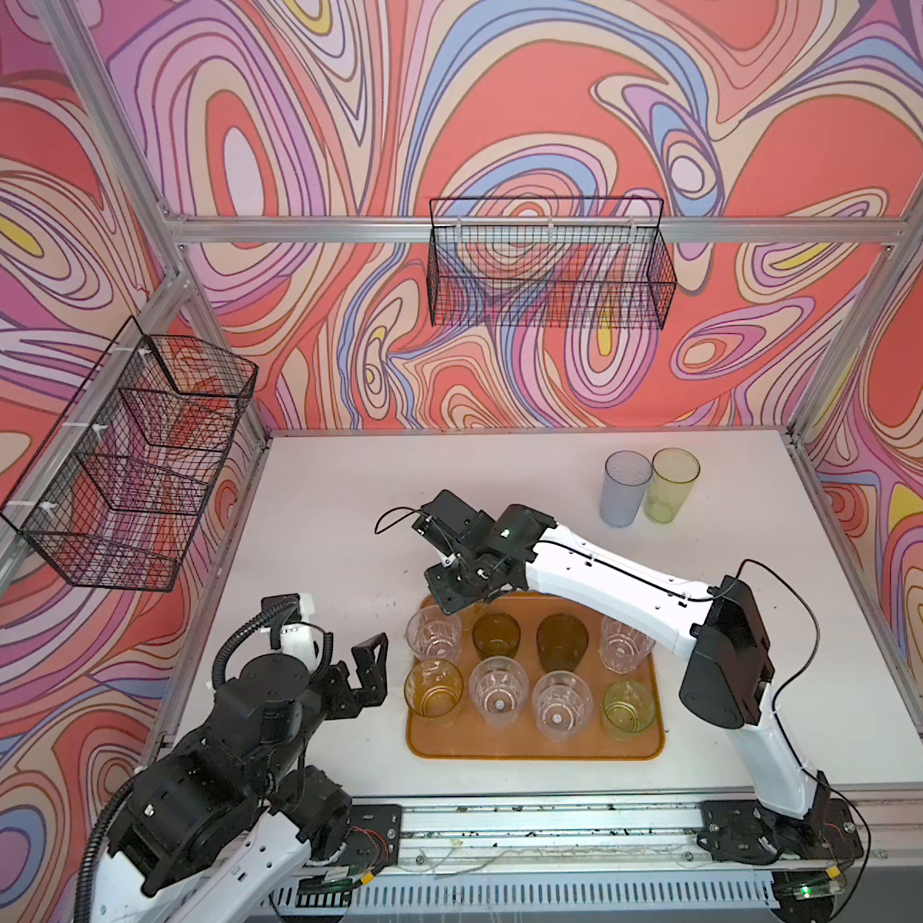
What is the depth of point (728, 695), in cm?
50.8
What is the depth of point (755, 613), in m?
0.54
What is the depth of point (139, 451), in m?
0.82
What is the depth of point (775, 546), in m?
1.06
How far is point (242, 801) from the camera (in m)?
0.46
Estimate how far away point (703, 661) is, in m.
0.49
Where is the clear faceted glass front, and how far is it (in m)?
(498, 685), 0.870 m
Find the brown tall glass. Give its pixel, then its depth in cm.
(561, 638), 85.6 cm
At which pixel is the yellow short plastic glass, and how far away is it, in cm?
(433, 688), 87.0 cm
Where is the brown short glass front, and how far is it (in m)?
(494, 633), 0.858 m
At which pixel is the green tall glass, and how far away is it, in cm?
(674, 470), 98.3 cm
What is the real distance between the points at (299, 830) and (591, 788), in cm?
39.6
